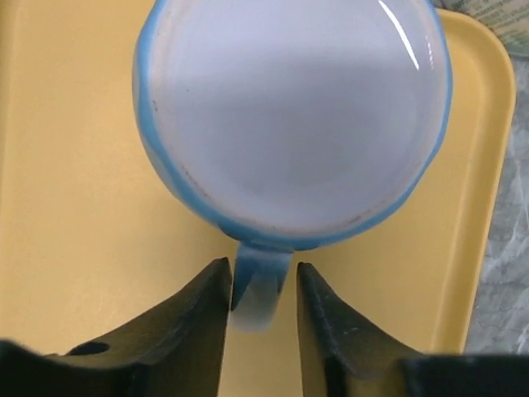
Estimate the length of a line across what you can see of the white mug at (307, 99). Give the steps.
True span: about 7.3 cm
Edge pixels: (159, 175), (441, 31)
Span in pixels = sqrt((441 - 159)^2 + (175 - 31)^2) = 317 px
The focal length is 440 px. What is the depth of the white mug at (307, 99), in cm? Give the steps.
Depth = focal length * true span / span in pixels = 440 * 7.3 / 317 = 10.1 cm
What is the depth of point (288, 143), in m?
0.096
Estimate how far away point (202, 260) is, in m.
0.194
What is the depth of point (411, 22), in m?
0.097
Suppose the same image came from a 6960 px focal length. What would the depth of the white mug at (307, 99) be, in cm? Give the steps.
Depth = focal length * true span / span in pixels = 6960 * 7.3 / 317 = 160.3 cm
